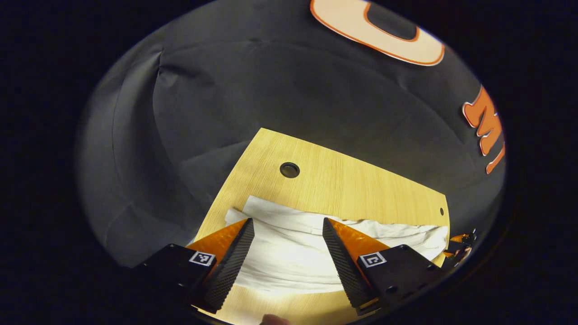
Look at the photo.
am i right that the spot at column 375, row 104 is further from camera than the spot at column 385, row 151 no
What's the camera's distance to the spot at column 175, row 224? Roughly is fine. 432 millimeters
Need depth of the spot at column 334, row 174 from the camera. Roughly is fine. 384 millimeters
Depth to the spot at column 259, row 161, please. Roughly is fine. 365 millimeters
Estimate the camera's range to the spot at column 238, row 75. Roughly is fine. 252 millimeters
Give the depth of the spot at column 187, row 93 relative to the camera. Roughly is fine. 239 millimeters
How far are the spot at column 175, row 224 and the spot at column 375, row 104 from each other? Roughly is fine. 840 millimeters
